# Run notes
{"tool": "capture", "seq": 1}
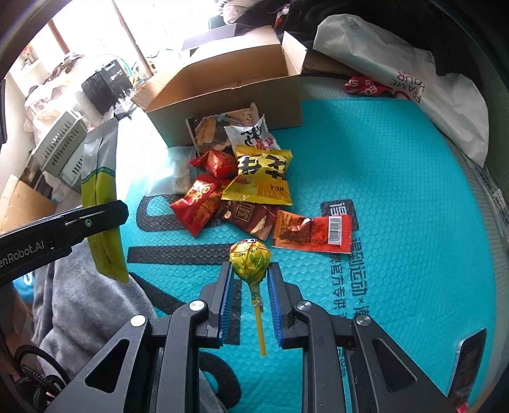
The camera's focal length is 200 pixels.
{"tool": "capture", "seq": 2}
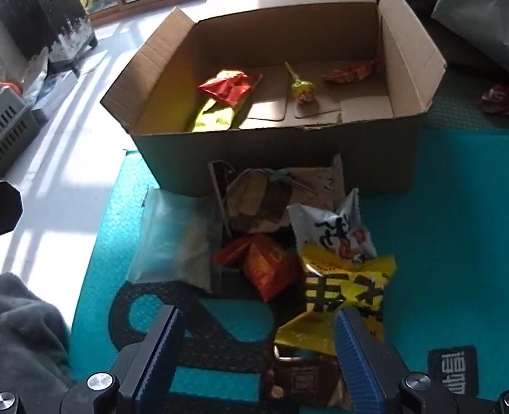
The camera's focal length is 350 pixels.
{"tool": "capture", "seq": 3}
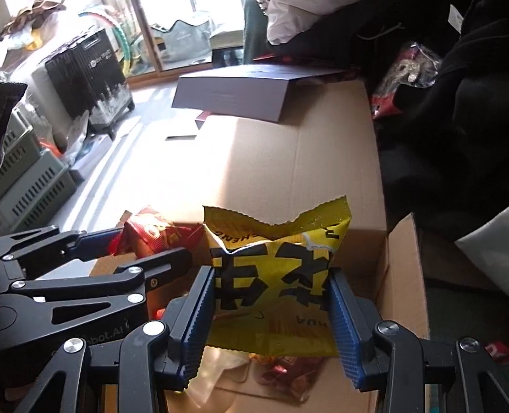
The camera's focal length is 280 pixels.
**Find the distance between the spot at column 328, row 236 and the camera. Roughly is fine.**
4 inches

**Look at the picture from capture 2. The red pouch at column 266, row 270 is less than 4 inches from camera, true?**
no

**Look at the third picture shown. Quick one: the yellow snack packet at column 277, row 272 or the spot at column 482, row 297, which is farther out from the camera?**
the spot at column 482, row 297

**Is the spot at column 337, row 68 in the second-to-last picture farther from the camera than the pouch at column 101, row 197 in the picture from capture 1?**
yes

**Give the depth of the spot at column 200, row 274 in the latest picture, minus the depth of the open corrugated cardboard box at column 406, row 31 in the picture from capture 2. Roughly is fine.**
-6 inches

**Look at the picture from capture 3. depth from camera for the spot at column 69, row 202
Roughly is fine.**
47 inches

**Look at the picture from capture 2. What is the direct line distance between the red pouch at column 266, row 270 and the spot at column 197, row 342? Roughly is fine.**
3 inches

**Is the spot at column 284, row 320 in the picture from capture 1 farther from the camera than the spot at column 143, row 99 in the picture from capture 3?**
no

